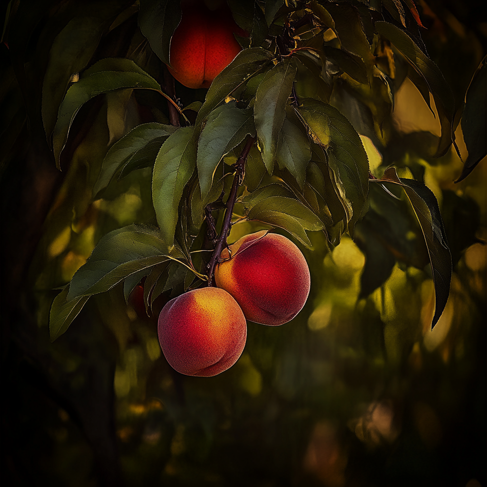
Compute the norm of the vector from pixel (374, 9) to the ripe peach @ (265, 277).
19.7 cm.

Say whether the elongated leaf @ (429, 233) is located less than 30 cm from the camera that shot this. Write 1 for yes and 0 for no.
0

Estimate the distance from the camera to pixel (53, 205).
59.8 cm.

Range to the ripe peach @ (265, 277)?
49.5 cm.

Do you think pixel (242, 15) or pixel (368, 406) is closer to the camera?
Pixel (242, 15).

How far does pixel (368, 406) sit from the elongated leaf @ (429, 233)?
20.6 cm.

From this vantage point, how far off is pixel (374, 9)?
45.6 cm.

